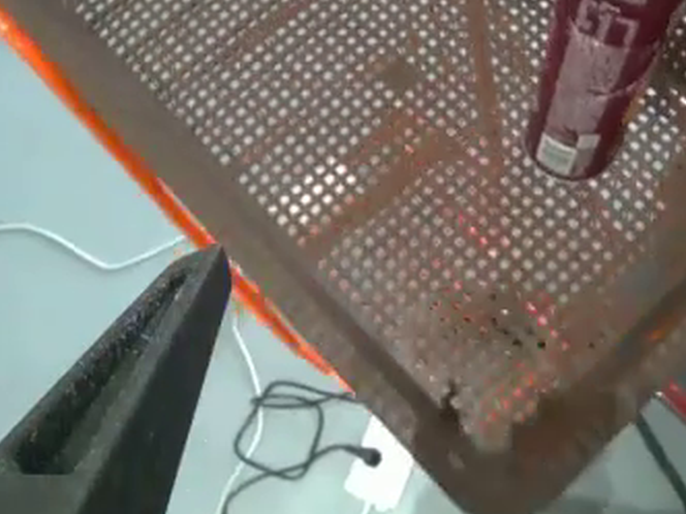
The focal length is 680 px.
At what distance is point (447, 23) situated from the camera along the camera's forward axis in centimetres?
53.9

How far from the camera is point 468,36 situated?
20.93 inches

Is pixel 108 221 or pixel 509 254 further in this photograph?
pixel 108 221

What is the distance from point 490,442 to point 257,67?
1.104ft

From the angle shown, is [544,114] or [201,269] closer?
[201,269]

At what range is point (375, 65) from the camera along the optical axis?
534 millimetres

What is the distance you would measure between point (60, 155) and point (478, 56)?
1276 mm

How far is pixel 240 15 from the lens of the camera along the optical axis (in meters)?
0.566

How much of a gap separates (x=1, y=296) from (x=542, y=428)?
137.1 centimetres

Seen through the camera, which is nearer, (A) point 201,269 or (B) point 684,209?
(A) point 201,269

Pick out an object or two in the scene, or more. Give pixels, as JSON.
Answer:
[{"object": "brown mesh cart basket", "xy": [294, 176]}]

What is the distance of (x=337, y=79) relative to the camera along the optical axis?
534mm

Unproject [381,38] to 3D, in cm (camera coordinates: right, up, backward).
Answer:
(3.3, 17.1, -54.2)

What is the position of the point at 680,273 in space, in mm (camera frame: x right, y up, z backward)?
(227, -10, -425)

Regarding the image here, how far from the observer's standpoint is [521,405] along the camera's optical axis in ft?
1.351

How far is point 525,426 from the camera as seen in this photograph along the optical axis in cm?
40.2

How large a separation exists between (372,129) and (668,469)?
0.949 m

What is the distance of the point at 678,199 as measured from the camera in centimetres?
45.1
